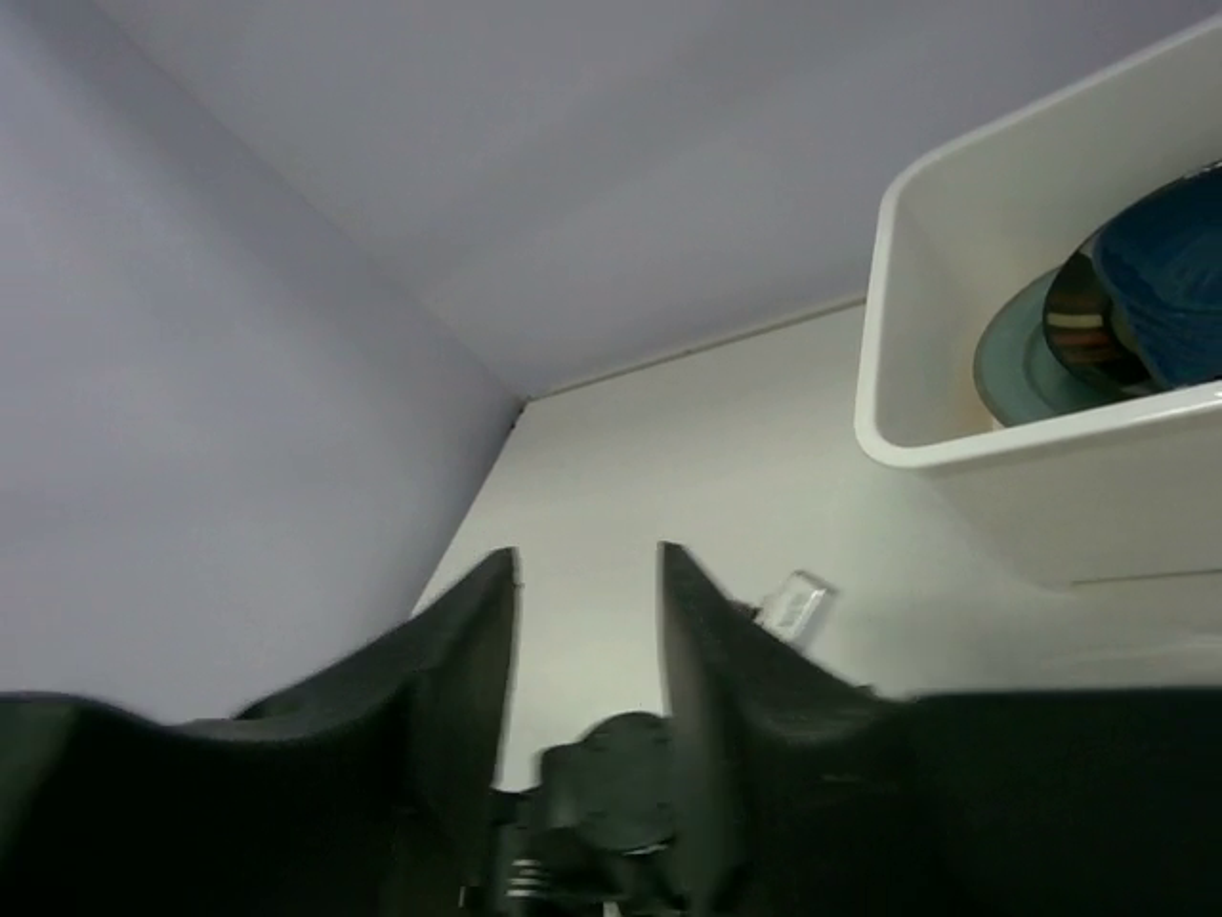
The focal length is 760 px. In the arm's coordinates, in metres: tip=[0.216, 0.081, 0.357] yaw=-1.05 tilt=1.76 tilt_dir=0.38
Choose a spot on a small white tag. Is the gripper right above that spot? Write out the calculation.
Small white tag: pixel (793, 608)
Where the gripper would land: below the image
Error right in the image ≈ -0.037 m
Error up in the image ≈ 0.158 m
Image right, in the arm's axes = (cos(yaw), sin(yaw)) = (cos(-1.05), sin(-1.05)) = (0.498, -0.867)
Image up, in the arm's axes = (-sin(yaw), cos(yaw)) = (0.867, 0.498)
Move = error right · image right + error up · image up = -0.037 · (0.498, -0.867) + 0.158 · (0.867, 0.498) = (0.119, 0.111) m
Goal = tip + move = (0.216, 0.081) + (0.119, 0.111) = (0.335, 0.192) m
Distance to move = √(0.119² + 0.111²) = 0.163 m
Lined up (within 0.02 m)? 0.163 ≥ 0.02, so no
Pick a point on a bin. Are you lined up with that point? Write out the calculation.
Bin: pixel (919, 289)
Where the gripper would land: below the image
Error right in the image ≈ 0.101 m
Error up in the image ≈ 0.334 m
Image right, in the arm's axes = (cos(yaw), sin(yaw)) = (cos(-1.05), sin(-1.05)) = (0.498, -0.867)
Image up, in the arm's axes = (-sin(yaw), cos(yaw)) = (0.867, 0.498)
Move = error right · image right + error up · image up = 0.101 · (0.498, -0.867) + 0.334 · (0.867, 0.498) = (0.340, 0.079) m
Goal = tip + move = (0.216, 0.081) + (0.340, 0.079) = (0.556, 0.160) m
Distance to move = √(0.340² + 0.079²) = 0.349 m
Lined up (within 0.02 m)? 0.349 ≥ 0.02, so no
